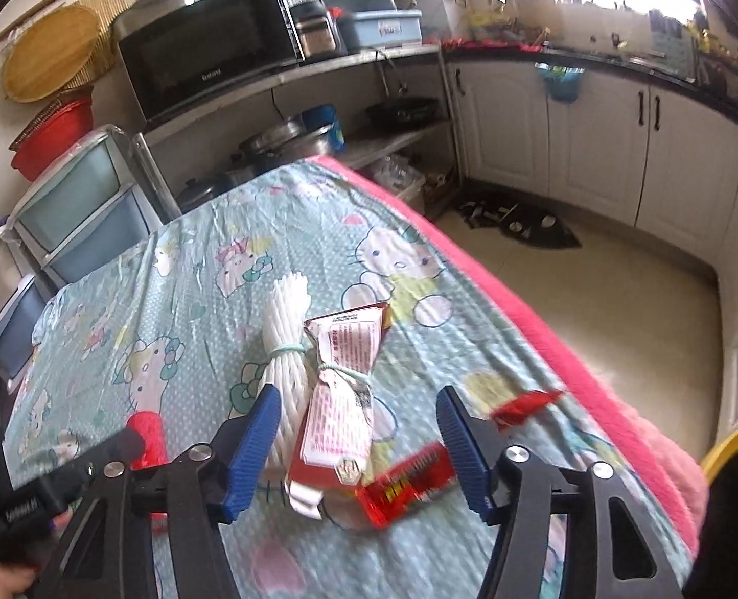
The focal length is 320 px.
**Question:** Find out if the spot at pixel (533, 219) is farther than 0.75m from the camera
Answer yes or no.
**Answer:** yes

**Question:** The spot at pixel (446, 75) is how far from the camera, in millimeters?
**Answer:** 1058mm

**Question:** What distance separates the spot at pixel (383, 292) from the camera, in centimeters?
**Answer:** 24.5cm

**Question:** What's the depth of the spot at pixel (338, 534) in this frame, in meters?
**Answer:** 0.127m

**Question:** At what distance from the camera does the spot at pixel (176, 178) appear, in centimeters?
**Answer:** 89.1cm

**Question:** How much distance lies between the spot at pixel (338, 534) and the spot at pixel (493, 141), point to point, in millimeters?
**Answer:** 1421mm

